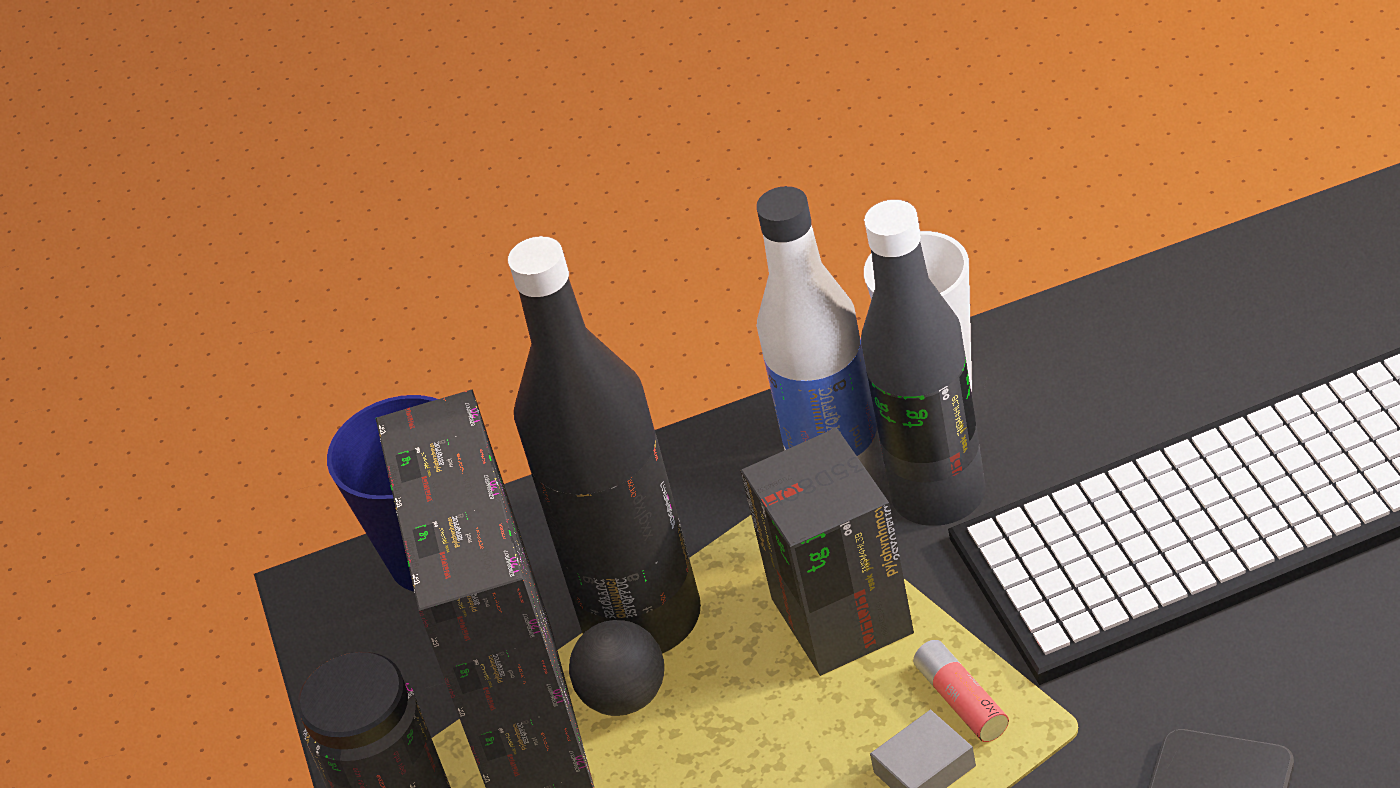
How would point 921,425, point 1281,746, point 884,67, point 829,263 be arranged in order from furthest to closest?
point 884,67
point 829,263
point 921,425
point 1281,746

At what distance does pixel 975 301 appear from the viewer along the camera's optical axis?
278.4 centimetres

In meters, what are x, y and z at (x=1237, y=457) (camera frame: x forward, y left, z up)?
(1.739, -0.329, -0.039)

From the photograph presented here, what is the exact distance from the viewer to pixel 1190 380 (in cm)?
181.1

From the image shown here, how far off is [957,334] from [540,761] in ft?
1.151

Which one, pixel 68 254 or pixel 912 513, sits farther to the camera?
pixel 68 254

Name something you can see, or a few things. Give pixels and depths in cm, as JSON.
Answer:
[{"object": "battery", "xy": [961, 691], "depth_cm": 163.8}, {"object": "bottle", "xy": [918, 378], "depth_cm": 167.2}]

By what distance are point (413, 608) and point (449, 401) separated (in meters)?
0.233

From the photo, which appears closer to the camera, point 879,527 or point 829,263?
point 879,527

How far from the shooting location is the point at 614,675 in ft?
5.438

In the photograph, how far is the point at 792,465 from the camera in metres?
1.653

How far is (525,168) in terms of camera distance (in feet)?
10.015

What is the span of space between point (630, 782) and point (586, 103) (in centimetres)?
155.5

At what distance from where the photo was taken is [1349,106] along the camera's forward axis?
2.889m

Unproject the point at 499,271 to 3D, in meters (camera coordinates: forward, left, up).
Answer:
(2.941, 0.208, 0.127)

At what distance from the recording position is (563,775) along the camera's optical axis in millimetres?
1611

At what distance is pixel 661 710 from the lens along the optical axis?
5.557ft

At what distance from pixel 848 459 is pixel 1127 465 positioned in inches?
7.98
